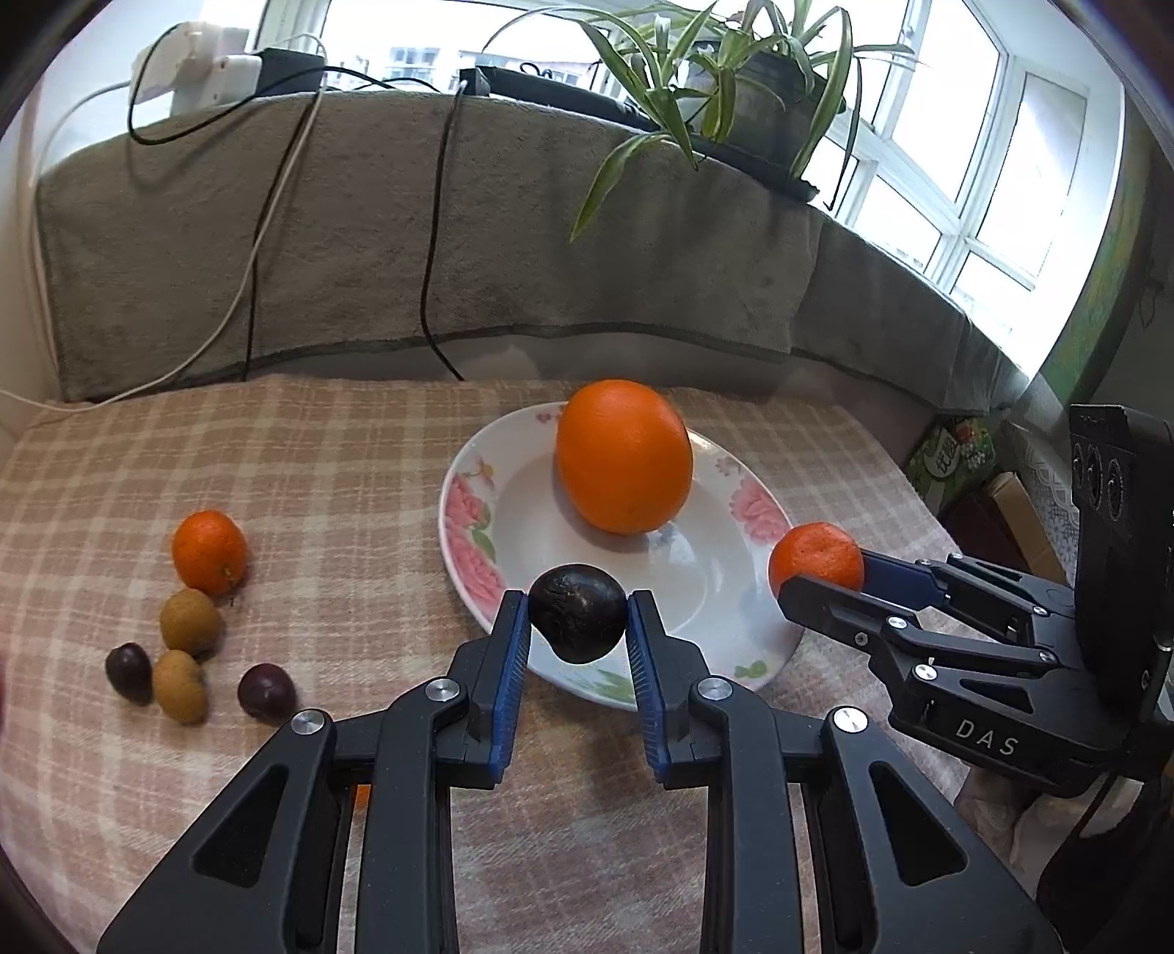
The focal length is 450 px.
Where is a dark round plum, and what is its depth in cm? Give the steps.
Position in the image: (577, 604)
Endpoints: (549, 570), (611, 649)
Span in pixels = √((611 − 549)² + (649 − 570)²) = 100 px
Actual span ≈ 2.7 cm
Distance from the camera = focal length × actual span ÷ span in pixels = 450 × 2.7 ÷ 100 = 12.2 cm
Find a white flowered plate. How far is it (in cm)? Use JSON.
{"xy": [507, 521], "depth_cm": 20.6}
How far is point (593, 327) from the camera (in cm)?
33.6
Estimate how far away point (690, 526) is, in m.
0.243
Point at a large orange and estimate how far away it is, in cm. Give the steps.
Position in the image: (621, 445)
Endpoints: (624, 380), (624, 534)
Span in pixels = 534 − 380 = 154 px
Actual span ≈ 7.3 cm
Distance from the camera = focal length × actual span ÷ span in pixels = 450 × 7.3 ÷ 154 = 21.3 cm
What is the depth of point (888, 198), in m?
1.051
